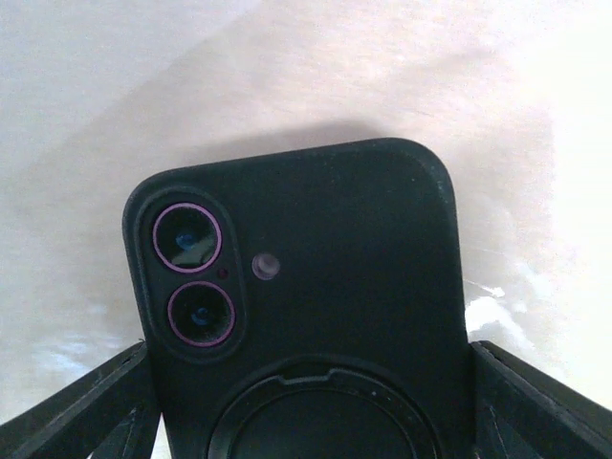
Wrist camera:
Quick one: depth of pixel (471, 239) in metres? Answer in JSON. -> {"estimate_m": 0.097}
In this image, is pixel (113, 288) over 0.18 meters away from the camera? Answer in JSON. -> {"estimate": false}
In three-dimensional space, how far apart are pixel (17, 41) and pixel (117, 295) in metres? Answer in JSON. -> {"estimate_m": 0.071}
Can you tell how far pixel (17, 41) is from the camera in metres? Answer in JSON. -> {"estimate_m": 0.096}
